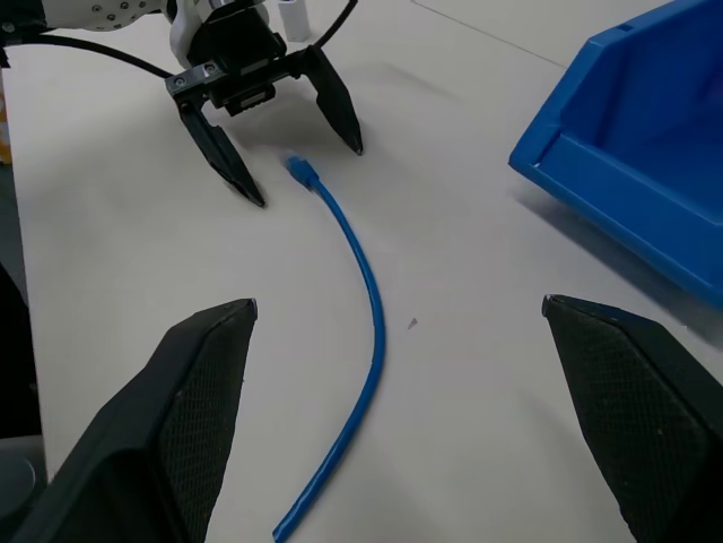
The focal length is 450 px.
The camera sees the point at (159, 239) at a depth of 265 mm.
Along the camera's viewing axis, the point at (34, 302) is 247 mm out.
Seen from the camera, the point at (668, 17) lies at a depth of 201 mm.
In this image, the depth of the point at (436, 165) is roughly 275 mm.
